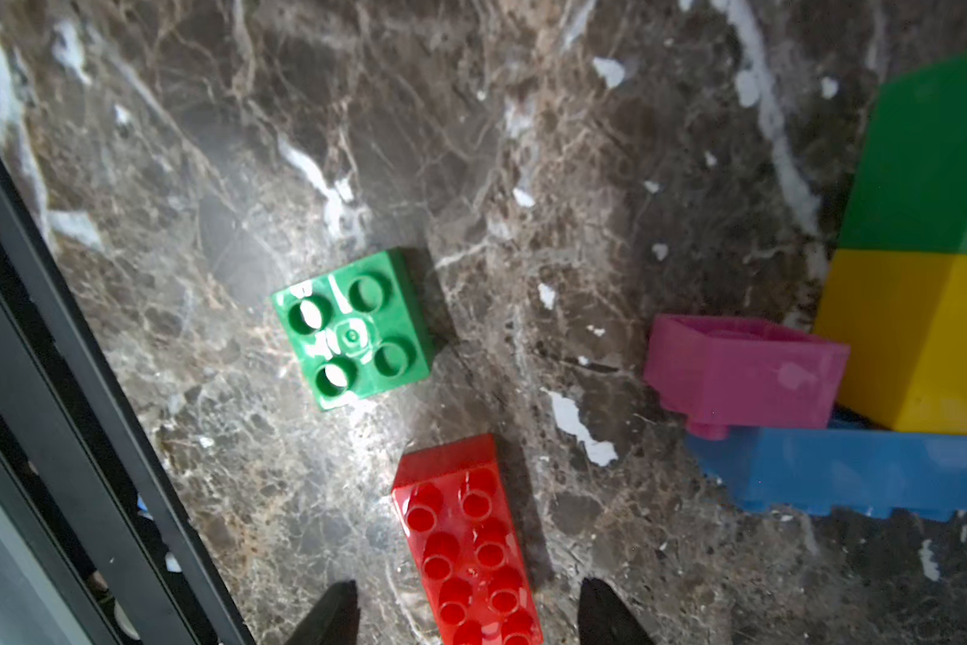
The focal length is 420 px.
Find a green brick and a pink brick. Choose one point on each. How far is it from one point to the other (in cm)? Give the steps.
Green brick: at (350, 315), depth: about 10.2 cm
Pink brick: at (735, 371), depth: about 9.6 cm
Gap across the image: about 9.1 cm
Depth gap = 10.2 - 9.6 = 0.6 cm
Distance = sqrt(gap across the image^2 + depth gap^2) = sqrt(9.1^2 + 0.6^2) = 9.1 cm
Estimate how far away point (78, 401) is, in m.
0.132
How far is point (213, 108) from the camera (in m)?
0.109
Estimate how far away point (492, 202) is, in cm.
11.5
